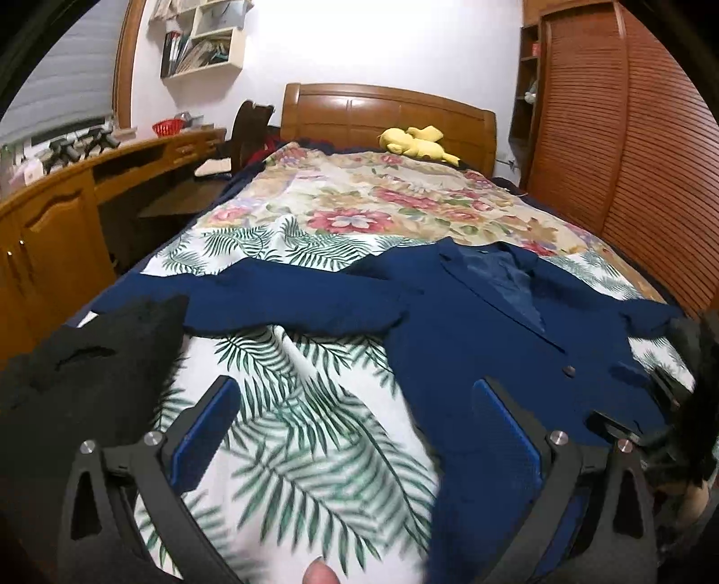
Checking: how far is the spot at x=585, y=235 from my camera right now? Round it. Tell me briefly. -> Close to 28 in.
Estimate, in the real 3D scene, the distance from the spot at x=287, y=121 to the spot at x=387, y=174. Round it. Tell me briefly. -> Close to 32 in.
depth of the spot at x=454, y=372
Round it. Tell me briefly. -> It's 11 in away.
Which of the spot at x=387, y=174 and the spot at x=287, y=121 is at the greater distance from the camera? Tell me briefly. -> Looks like the spot at x=287, y=121.
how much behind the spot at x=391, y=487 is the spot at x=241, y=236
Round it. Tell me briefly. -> 13 in, approximately.
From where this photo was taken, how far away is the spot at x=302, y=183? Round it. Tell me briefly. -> Looks like 38 in.
